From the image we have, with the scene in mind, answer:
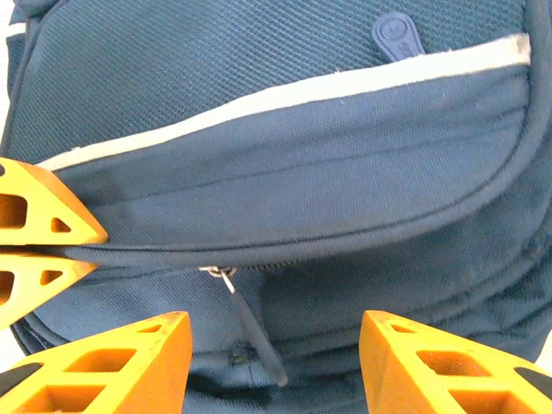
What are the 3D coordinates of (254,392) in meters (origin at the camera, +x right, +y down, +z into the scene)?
(-0.007, 0.070, 0.126)

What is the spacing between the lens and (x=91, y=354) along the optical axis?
7.1cm

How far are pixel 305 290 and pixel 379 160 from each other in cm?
5.0

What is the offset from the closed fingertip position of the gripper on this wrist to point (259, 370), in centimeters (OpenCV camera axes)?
(-0.6, 2.6, 2.9)

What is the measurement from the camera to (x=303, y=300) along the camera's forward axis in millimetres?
119

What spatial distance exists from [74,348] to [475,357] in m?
0.082

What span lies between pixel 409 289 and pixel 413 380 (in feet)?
0.184

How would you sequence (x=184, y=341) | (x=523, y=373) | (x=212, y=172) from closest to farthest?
(x=523, y=373)
(x=184, y=341)
(x=212, y=172)

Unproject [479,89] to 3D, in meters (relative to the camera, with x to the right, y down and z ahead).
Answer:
(0.062, -0.035, 0.102)

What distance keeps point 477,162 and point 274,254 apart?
0.223 feet

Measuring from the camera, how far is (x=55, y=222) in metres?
0.109

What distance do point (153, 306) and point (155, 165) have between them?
0.054 meters

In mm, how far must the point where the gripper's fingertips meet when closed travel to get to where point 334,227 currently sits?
33

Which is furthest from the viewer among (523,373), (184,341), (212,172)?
(212,172)

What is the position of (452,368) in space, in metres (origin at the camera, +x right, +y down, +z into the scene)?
(0.039, 0.035, 0.073)

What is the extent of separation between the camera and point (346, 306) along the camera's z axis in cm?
11.6

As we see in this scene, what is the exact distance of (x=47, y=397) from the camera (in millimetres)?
59

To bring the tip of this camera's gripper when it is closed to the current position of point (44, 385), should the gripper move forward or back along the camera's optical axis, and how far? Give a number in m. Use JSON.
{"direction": "back", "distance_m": 0.035}

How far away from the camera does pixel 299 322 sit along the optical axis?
0.119 m

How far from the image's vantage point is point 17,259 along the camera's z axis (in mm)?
103

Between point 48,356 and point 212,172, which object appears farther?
point 212,172

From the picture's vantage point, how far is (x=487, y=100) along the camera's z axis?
103 millimetres

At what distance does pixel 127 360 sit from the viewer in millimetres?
73

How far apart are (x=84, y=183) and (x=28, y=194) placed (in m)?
0.033

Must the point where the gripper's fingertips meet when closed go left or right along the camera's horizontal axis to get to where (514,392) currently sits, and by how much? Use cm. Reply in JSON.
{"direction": "right", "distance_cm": 4.0}

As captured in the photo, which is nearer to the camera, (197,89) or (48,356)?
(48,356)
